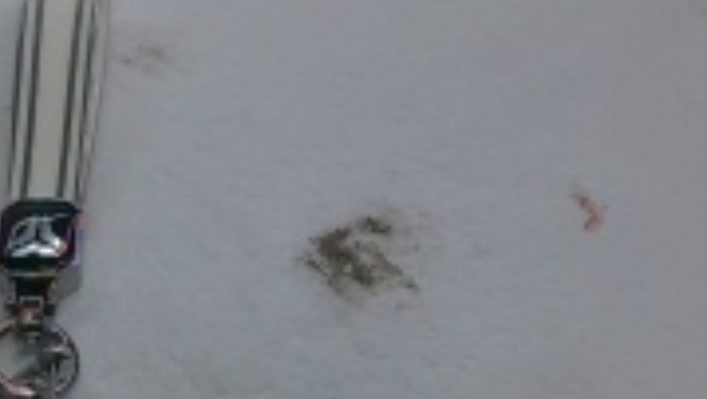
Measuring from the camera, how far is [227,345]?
0.521 feet

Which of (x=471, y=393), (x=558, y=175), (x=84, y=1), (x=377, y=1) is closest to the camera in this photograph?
(x=471, y=393)

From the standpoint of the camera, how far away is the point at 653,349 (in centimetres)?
17.7

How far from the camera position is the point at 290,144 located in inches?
7.69

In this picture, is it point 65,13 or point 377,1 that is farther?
point 377,1

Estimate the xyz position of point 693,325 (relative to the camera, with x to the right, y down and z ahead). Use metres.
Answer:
(0.068, 0.026, 0.183)

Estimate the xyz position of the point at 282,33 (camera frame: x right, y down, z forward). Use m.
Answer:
(-0.019, -0.042, 0.220)

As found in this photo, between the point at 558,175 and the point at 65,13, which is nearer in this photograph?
the point at 65,13

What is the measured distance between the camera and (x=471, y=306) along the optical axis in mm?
175

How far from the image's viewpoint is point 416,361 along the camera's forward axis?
0.541 feet

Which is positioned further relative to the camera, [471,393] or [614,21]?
[614,21]

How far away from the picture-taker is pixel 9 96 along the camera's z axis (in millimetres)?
190

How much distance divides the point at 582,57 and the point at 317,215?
3.68 inches

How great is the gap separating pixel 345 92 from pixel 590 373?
85 millimetres

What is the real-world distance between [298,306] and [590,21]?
12.8cm

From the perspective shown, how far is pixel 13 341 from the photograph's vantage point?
0.148 meters

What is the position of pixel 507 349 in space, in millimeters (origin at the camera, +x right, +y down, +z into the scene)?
(29, 29, 171)

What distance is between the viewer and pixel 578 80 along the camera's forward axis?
228 mm

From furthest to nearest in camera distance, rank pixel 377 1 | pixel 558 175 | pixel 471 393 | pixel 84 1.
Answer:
pixel 377 1, pixel 558 175, pixel 84 1, pixel 471 393

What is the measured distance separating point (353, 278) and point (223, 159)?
0.133ft

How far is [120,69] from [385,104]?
0.064m

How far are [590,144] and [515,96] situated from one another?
0.021 m

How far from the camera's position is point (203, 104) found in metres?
0.199
